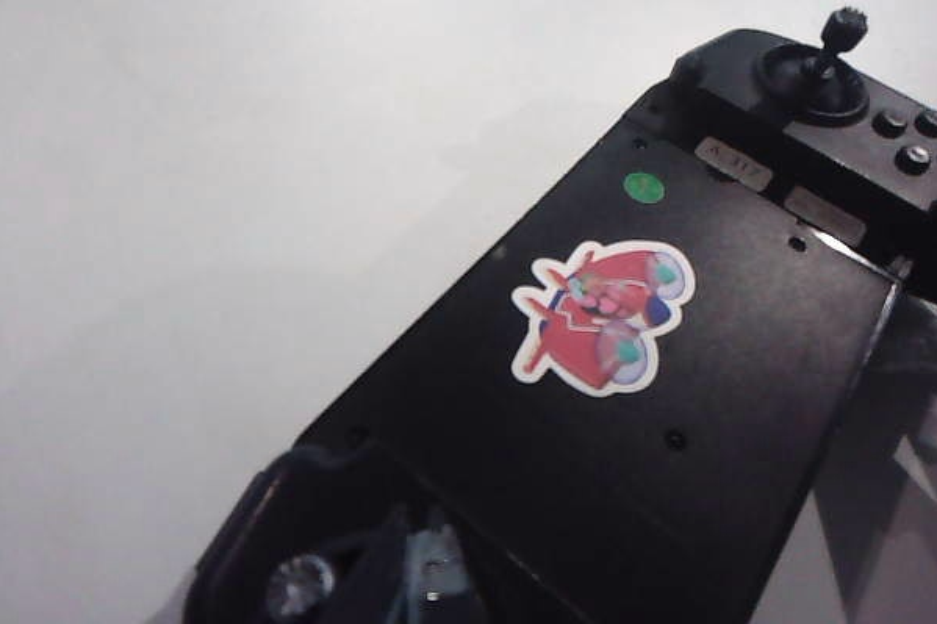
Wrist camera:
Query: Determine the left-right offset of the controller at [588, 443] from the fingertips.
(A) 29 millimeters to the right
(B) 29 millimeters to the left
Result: (A) 29 millimeters to the right
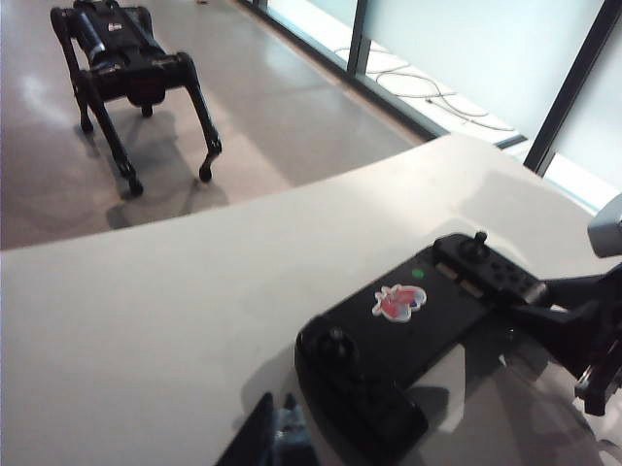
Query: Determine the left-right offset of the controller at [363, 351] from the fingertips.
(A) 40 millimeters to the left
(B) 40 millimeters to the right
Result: (B) 40 millimeters to the right
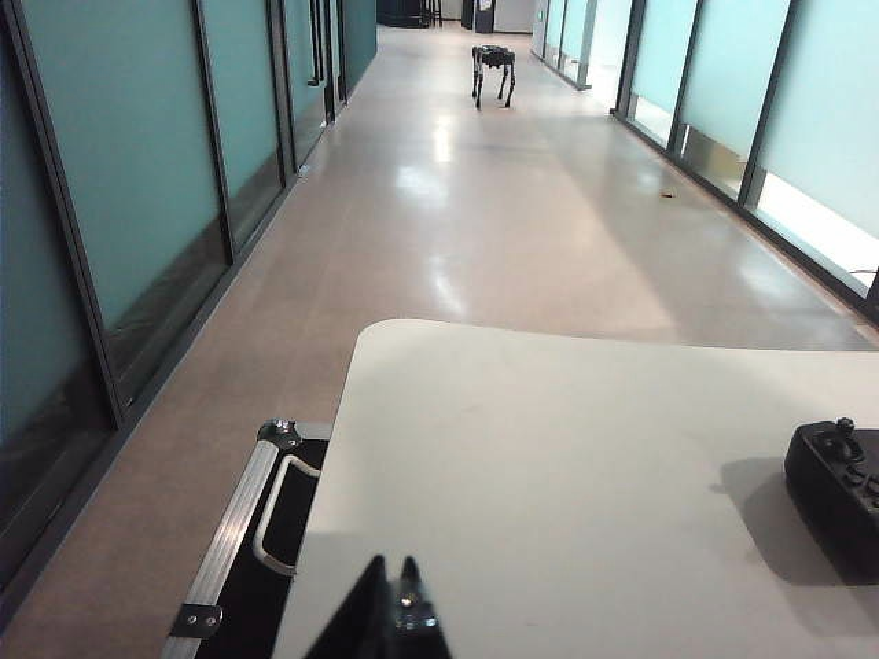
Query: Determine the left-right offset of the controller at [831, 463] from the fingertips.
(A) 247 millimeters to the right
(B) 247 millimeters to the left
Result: (A) 247 millimeters to the right
